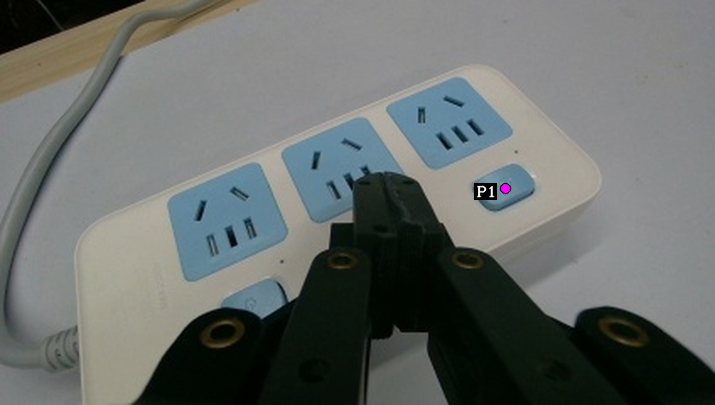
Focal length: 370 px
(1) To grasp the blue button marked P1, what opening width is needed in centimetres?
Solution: about 1.1 centimeters
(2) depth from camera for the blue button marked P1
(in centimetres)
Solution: about 11.3 centimeters
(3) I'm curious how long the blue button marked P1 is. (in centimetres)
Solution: about 1.8 centimeters
